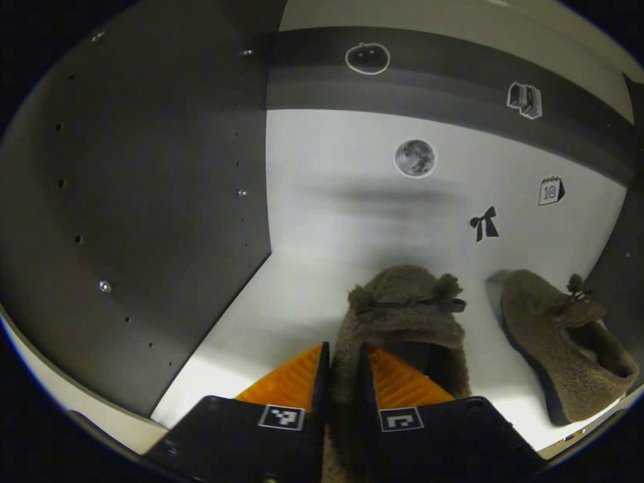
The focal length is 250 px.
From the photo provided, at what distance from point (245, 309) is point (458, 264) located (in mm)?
239

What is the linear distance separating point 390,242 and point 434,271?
69 mm

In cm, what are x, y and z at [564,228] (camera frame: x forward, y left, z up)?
(18.9, -29.6, 1.8)

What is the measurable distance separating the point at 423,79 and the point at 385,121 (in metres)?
0.065

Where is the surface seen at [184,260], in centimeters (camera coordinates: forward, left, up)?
(15.9, 10.2, -1.5)

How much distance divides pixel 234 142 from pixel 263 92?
7.7 centimetres

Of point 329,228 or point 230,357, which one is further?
point 329,228

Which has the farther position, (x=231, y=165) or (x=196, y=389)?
(x=231, y=165)

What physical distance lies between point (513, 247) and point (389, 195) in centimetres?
16.8

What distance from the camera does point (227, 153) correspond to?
183mm

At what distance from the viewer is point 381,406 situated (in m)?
0.072

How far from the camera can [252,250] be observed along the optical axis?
10.22 inches

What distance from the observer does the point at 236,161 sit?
0.199 m

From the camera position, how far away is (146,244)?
4.80 inches

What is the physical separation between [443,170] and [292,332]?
224mm

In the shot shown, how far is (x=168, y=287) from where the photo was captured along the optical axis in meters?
0.144

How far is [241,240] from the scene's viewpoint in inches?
9.33

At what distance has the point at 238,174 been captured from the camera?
20.8 centimetres

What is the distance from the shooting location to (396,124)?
198 mm

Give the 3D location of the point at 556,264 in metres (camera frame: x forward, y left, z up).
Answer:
(0.212, -0.310, -0.037)
